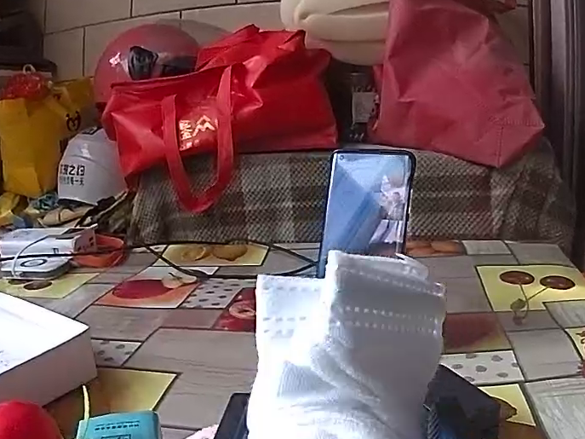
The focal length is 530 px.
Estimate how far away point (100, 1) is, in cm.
108.8
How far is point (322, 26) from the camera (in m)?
0.845
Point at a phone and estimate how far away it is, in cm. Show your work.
Location: (368, 181)
Edge pixels: (325, 208), (406, 219)
Size in pixels = √((406 - 325)² + (219 - 208)²) = 82 px
True size ≈ 7.0 cm
Distance from the camera = focal length × true size / size in pixels = 530 × 7.0 / 82 = 45.2 cm
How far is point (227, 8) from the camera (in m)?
1.079
